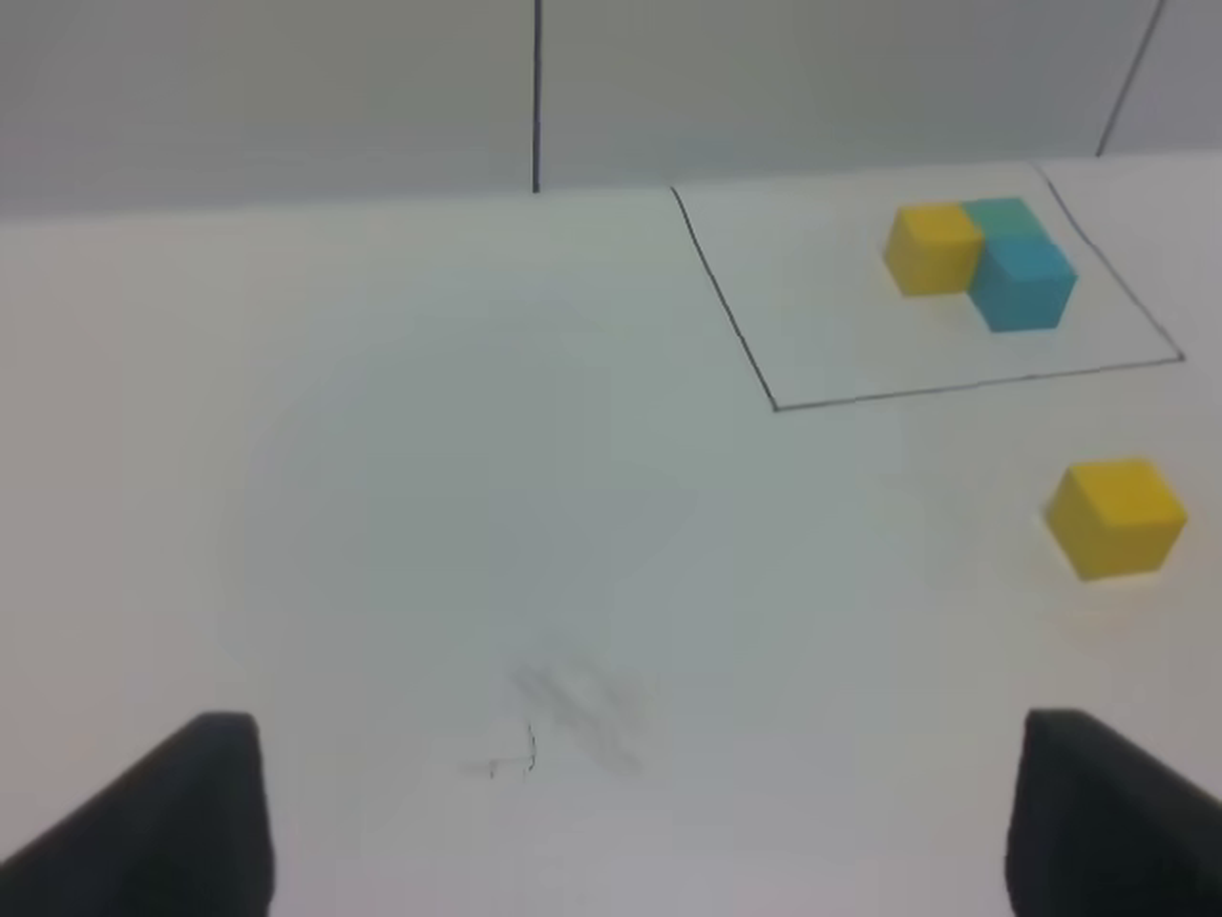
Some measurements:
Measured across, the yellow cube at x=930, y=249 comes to 0.05 m.
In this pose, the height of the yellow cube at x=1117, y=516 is 0.03 m.
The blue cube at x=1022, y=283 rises 0.03 m from the table.
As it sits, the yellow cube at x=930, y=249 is 0.03 m tall.
